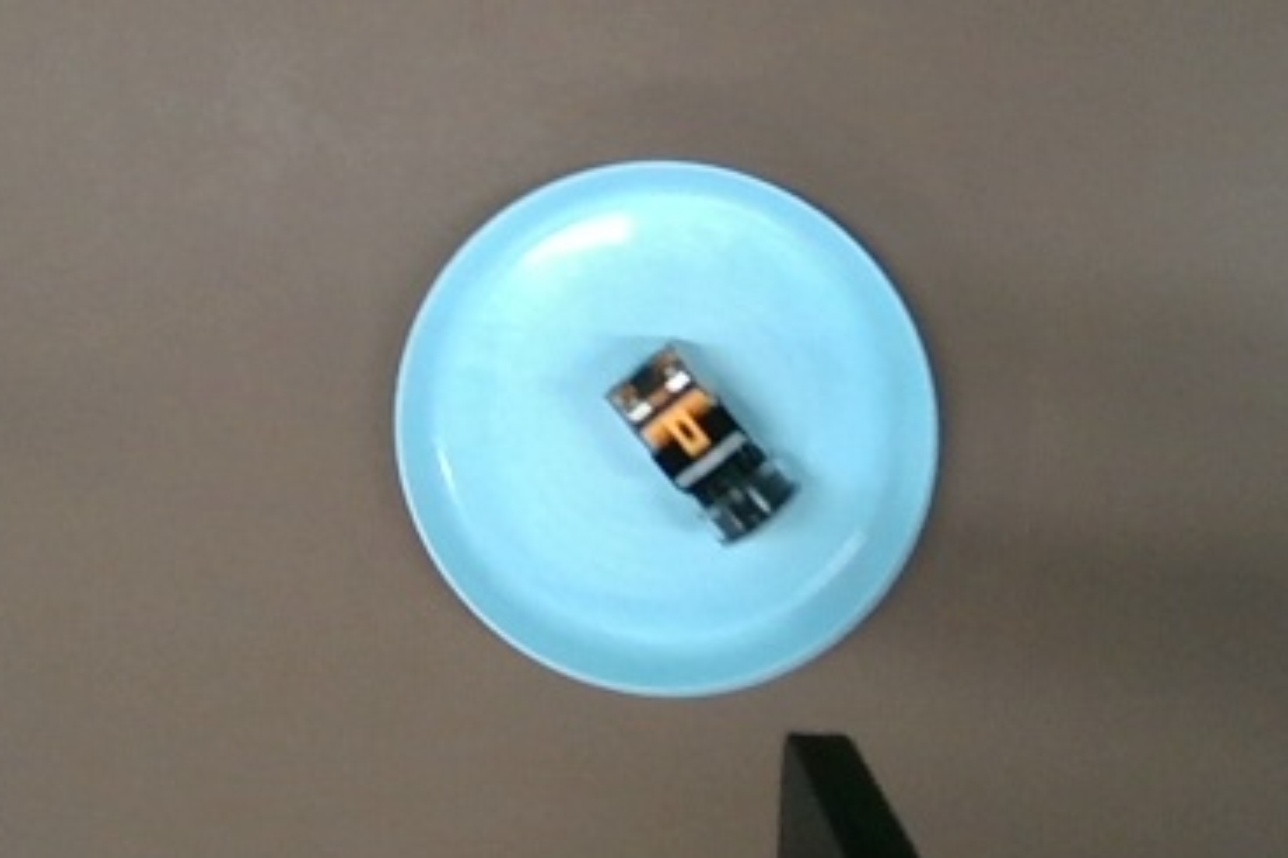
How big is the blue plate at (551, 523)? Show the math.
True span ≈ 18.6 cm
Opposite edges: (397, 429), (936, 429)
Span in pixels = 936 - 397 = 539 px
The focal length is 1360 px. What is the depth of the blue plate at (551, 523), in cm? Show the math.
Depth = focal length × true span / span in pixels = 1360 × 18.6 / 539 = 46.9 cm
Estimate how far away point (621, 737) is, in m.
0.498
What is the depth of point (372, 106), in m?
0.504
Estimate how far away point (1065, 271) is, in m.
0.458
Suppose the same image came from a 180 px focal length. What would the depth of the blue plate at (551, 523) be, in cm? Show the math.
Depth = focal length × true span / span in pixels = 180 × 18.6 / 539 = 6.2 cm
